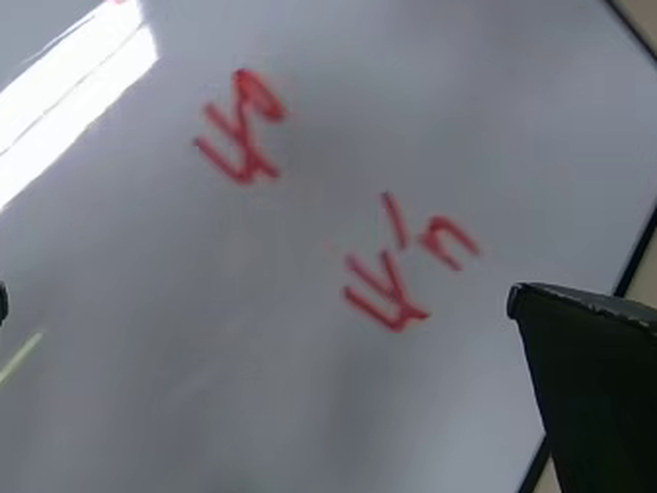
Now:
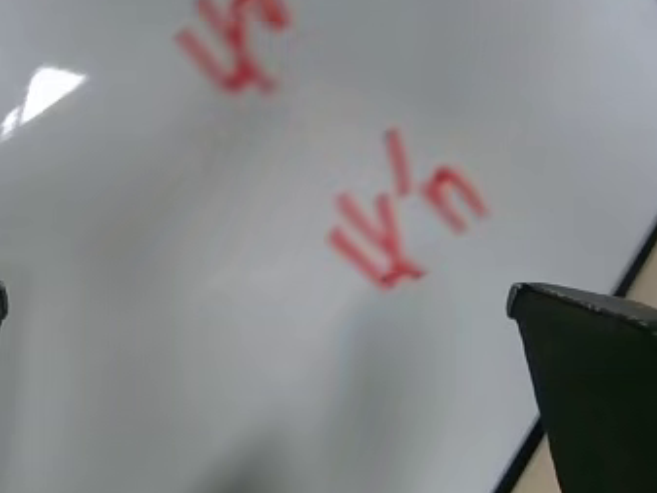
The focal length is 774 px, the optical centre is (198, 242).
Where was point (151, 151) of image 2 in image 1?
[181, 243]
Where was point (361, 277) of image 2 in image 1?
[372, 324]
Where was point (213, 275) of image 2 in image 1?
[245, 340]
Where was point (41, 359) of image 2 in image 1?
[112, 428]
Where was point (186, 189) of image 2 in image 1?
[214, 271]
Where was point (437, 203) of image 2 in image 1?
[435, 250]
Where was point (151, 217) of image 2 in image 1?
[187, 298]
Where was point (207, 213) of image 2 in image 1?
[234, 288]
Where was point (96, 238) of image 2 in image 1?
[145, 323]
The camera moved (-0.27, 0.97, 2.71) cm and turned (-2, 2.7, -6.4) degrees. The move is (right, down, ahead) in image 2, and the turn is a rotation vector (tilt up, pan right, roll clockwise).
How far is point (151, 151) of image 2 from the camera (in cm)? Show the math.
Match in image 1: (181, 243)
Lens distortion: small
With the camera's turn undone = (181, 243) rotated by (2, -2.7, 6.4) degrees = (146, 212)
Disparity in y = 212 − 151 = 61 px
Pixels from centre = 212 − 242 = -30 px
Depth = (focal length × move down − pixels from centre × move ahead) / disparity = (774 × 0.97 − (-30) × 2.71) / 61 = (750.78 − (-81.3)) / 61 = 832.08 / 61 = 13.6 cm
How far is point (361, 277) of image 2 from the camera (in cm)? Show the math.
Match in image 1: (372, 324)
Lens distortion: small
With the camera's turn undone = (372, 324) rotated by (2, -2.7, 6.4) degrees = (325, 313)
Disparity in x = 325 − 361 = -36 px
Pixels from centre = 325 − 198 = 127 px
Depth = (focal length × move right − pixels from centre × move ahead) / disparity = (774 × (-0.27) − 127 × 2.71) / (-36) = (-208.98 − 344.17) / (-36) = -553.15 / (-36) = 15.4 cm
